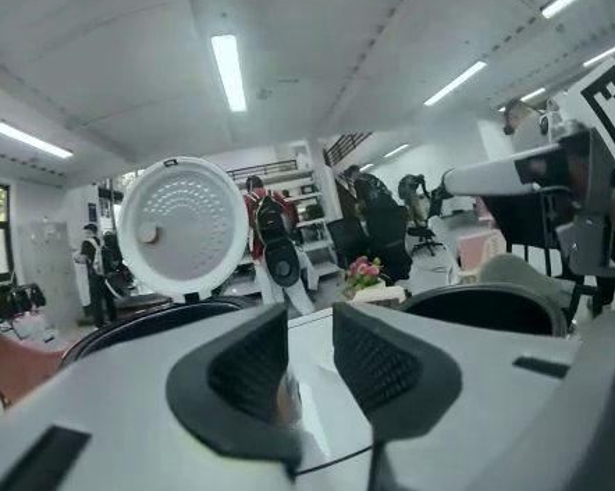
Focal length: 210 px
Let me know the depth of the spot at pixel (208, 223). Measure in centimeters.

Roughly 37.9cm

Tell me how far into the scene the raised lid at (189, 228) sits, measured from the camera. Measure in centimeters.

Roughly 37.5cm

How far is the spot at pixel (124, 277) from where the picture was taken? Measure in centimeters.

Roughly 423.6cm

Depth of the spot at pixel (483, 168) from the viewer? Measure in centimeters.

Roughly 13.3cm

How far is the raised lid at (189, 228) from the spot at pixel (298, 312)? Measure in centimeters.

Roughly 217.0cm

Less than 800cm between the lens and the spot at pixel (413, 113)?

Yes

